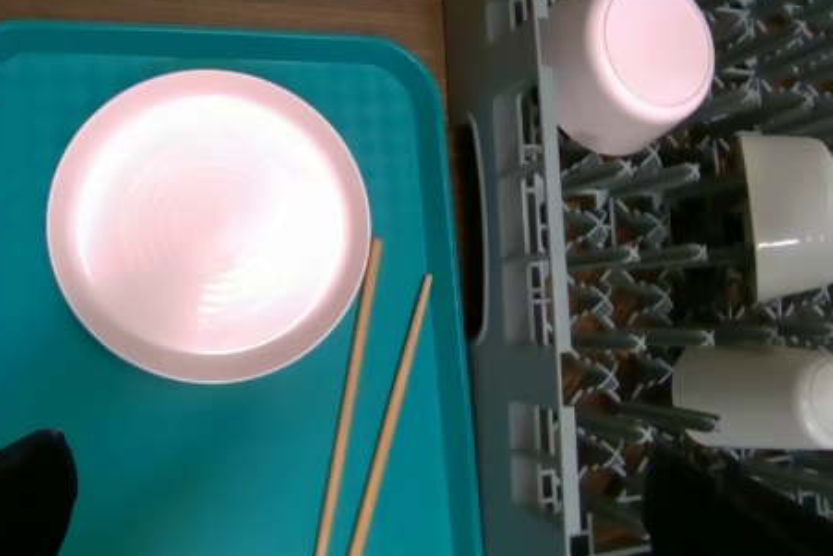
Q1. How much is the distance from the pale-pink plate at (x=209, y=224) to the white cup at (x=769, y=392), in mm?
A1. 357mm

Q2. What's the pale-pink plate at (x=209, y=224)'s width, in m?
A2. 0.188m

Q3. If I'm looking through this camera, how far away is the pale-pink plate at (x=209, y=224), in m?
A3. 0.369m

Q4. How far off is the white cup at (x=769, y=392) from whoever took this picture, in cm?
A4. 36.2cm

